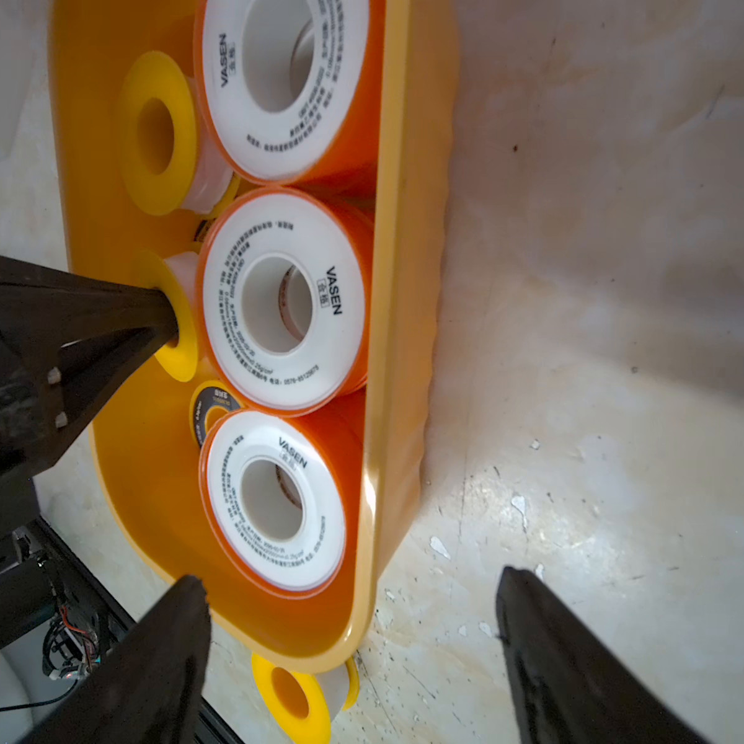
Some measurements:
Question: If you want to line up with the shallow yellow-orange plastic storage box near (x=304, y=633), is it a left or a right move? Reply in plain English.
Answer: The shallow yellow-orange plastic storage box? left.

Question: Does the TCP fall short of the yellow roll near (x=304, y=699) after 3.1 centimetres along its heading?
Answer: Yep

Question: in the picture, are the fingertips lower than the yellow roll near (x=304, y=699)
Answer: Nope.

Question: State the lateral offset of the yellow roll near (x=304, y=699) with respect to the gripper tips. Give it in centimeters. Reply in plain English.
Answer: Roughly 2.9 centimetres to the left.

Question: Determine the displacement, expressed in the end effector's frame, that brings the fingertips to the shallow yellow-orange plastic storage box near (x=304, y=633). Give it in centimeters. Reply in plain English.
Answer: It's 2.0 centimetres to the left, 6.6 centimetres down and 3.3 centimetres forward in the gripper's frame.

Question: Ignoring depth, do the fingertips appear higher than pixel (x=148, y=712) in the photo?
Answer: Yep.

